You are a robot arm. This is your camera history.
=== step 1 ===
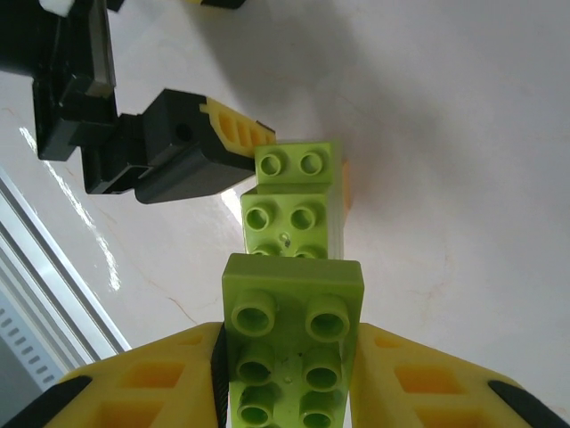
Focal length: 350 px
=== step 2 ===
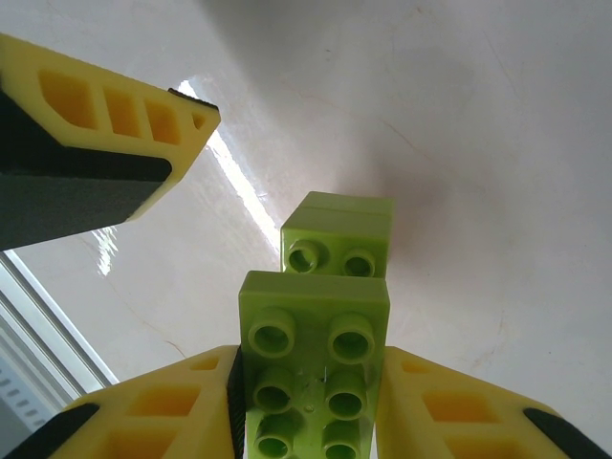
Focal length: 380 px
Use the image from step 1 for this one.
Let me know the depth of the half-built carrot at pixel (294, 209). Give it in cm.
It's 12.6 cm away.
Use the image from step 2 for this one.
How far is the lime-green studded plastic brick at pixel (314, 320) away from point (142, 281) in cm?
Just about 18.3 cm.
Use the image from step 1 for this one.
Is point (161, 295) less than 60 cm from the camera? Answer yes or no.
Yes.
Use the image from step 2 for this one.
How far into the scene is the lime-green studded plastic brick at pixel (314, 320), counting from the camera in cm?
Estimated at 8.1 cm.
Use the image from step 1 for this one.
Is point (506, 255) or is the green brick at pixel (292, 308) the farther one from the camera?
Point (506, 255).
